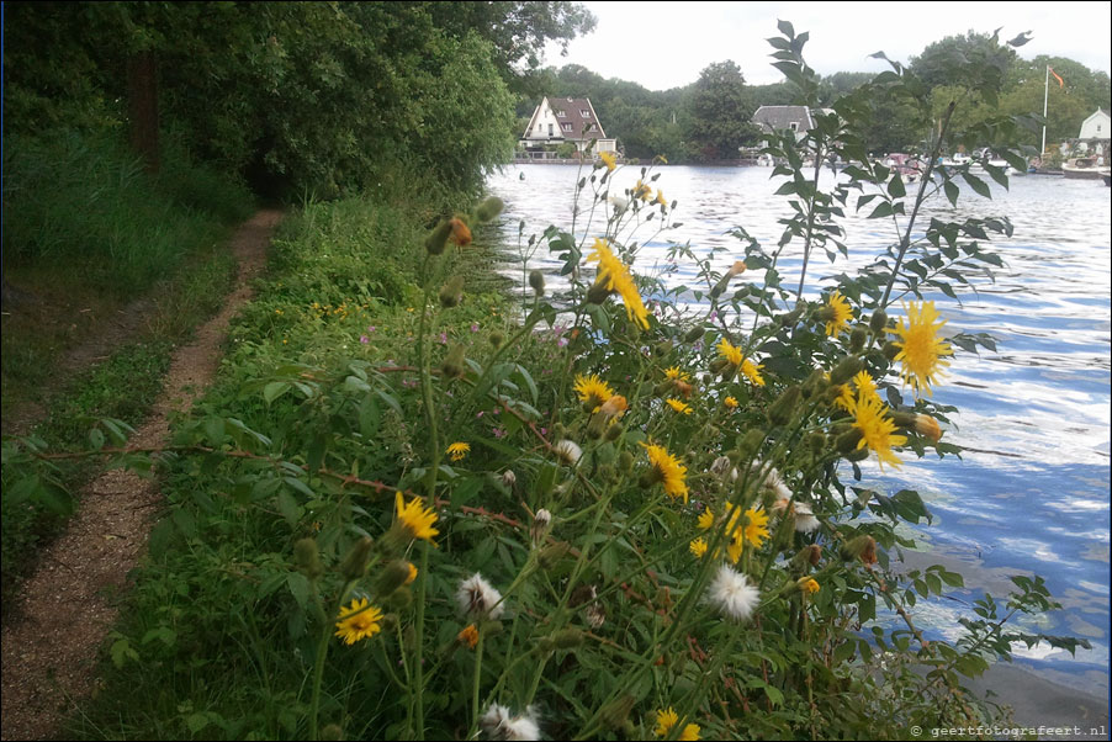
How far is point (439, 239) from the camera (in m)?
0.85
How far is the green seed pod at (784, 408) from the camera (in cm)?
81.1
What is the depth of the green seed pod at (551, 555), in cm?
81.4
